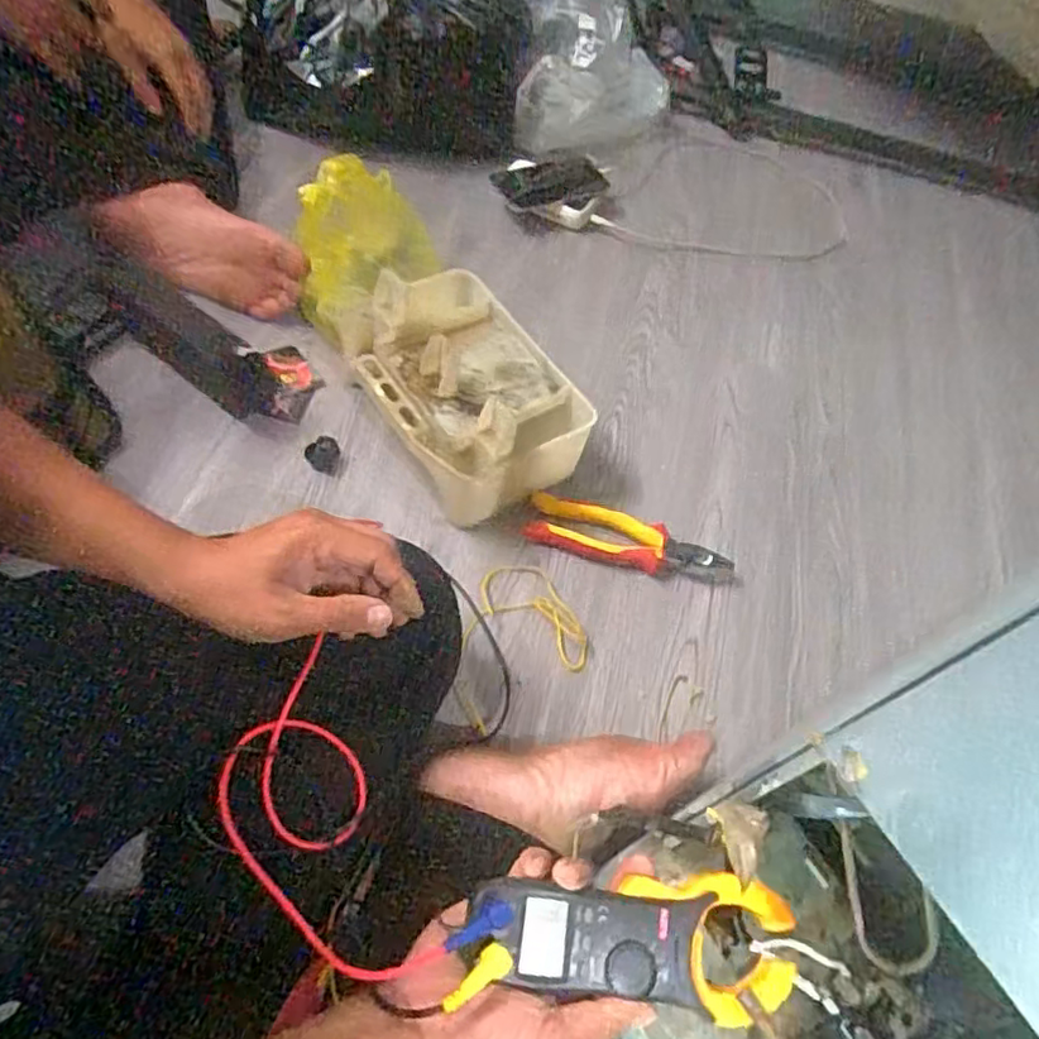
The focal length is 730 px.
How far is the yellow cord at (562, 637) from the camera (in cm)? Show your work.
Edge pixels: (456, 699), (579, 619)
Physical size parallel to the image plane ≈ 12.6 cm
Size in the image = √((579 − 456)² + (699 − 619)²) = 147 px
Depth = focal length × physical size ÷ size in the image = 730 × 12.6 ÷ 147 = 62.6 cm
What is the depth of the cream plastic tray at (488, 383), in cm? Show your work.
Edge pixels: (385, 269), (532, 494)
Physical size parallel to the image plane ≈ 26.9 cm
Size in the image = √((532 − 385)² + (494 − 269)²) = 269 px
Depth = focal length × physical size ÷ size in the image = 730 × 26.9 ÷ 269 = 73.0 cm
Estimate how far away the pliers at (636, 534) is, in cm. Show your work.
Edge pixels: (529, 505), (734, 568)
Physical size parallel to the image plane ≈ 20.4 cm
Size in the image = √((734 − 529)² + (568 − 505)²) = 214 px
Depth = focal length × physical size ÷ size in the image = 730 × 20.4 ÷ 214 = 69.6 cm
